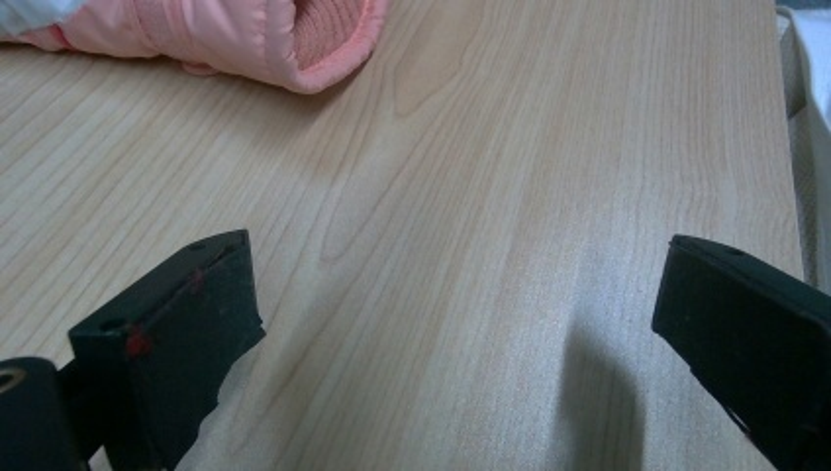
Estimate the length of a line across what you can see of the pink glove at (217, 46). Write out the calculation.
Actual size ≈ 12.5 cm
Opposite edges: (38, 46), (373, 46)
Apparent size = 373 − 38 = 335 px
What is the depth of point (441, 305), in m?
0.11
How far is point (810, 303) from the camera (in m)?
0.06
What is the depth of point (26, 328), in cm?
10.9
